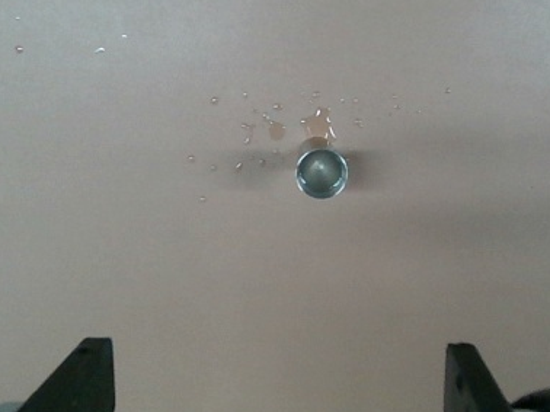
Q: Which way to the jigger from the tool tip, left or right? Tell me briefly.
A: Right.
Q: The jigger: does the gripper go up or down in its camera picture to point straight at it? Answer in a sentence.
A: That's a move up.
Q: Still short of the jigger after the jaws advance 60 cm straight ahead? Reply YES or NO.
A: NO.
